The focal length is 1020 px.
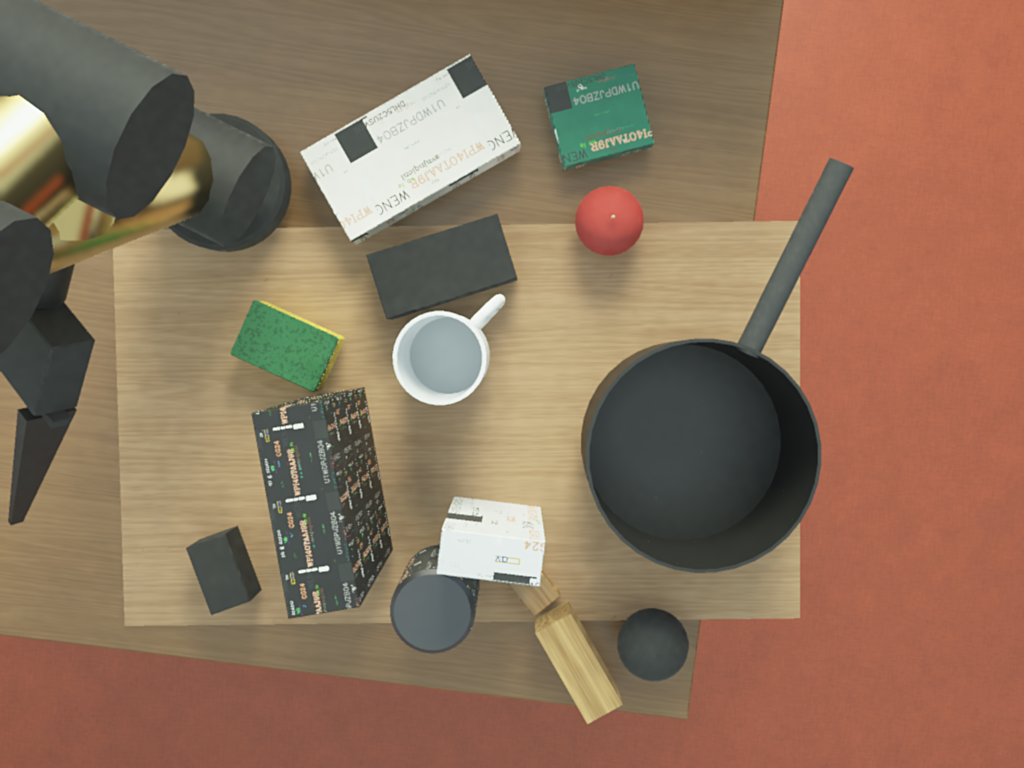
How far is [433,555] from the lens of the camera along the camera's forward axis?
929 mm

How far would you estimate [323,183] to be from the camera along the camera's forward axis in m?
0.928

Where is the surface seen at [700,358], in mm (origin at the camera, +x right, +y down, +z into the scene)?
(179, -24, 968)

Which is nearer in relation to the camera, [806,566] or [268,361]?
[268,361]

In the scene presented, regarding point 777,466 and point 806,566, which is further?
point 806,566

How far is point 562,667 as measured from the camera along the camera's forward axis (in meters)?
0.938

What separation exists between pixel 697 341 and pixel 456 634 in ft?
1.063

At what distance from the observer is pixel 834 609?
5.245 ft

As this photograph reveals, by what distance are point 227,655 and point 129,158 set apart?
0.569 metres

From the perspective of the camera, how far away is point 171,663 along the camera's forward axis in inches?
63.28

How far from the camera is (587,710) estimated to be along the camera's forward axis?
37.00 inches

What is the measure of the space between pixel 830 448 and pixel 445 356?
844mm

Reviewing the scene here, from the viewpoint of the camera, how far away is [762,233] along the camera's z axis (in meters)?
0.966

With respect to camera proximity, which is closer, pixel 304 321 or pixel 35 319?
pixel 35 319

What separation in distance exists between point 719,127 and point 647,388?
0.257 metres

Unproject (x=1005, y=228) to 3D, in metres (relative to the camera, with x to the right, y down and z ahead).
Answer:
(0.762, -0.240, 1.570)

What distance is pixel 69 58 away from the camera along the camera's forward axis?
1.850ft
